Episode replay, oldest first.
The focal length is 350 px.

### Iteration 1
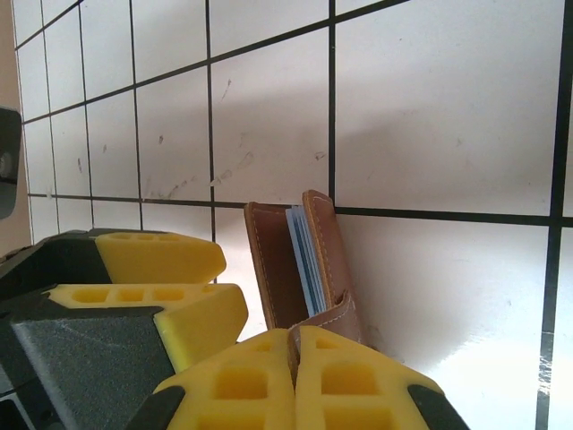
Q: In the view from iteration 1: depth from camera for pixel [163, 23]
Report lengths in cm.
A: 27.5 centimeters
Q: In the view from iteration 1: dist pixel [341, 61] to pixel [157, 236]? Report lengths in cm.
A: 13.2 centimeters

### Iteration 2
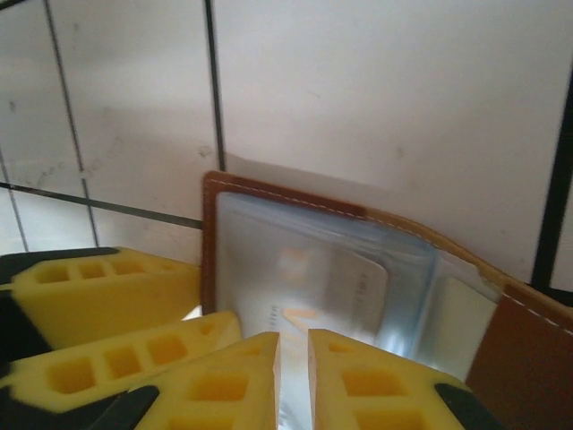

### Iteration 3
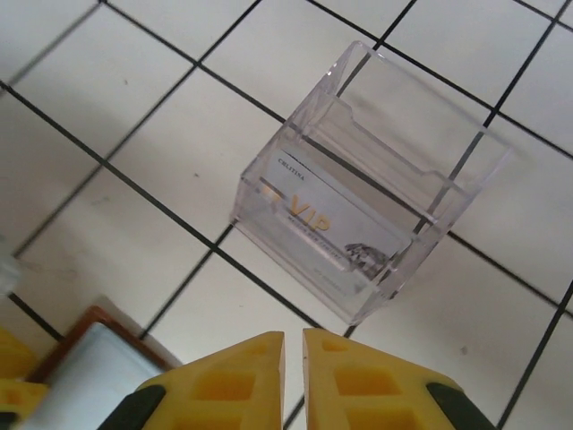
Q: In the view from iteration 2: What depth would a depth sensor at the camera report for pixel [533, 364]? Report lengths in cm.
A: 7.6 centimeters
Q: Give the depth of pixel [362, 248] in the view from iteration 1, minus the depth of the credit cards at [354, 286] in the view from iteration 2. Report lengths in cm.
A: 8.6 centimeters
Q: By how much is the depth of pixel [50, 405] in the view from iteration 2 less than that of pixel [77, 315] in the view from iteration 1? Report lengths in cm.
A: 2.1 centimeters
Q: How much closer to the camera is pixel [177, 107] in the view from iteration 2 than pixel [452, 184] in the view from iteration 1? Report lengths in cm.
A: 2.2 centimeters
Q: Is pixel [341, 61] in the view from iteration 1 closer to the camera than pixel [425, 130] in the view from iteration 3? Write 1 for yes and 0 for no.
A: 1
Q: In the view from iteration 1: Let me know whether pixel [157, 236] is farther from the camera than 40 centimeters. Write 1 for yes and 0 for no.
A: 0
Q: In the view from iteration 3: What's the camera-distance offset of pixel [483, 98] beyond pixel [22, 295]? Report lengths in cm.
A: 3.8 centimeters
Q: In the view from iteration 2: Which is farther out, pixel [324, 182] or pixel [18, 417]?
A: pixel [324, 182]
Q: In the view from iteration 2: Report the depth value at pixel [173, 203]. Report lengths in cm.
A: 15.1 centimeters
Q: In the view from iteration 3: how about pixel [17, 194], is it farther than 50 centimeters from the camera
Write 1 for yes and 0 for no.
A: 0
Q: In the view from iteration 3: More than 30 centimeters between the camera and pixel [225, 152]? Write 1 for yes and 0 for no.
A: 0
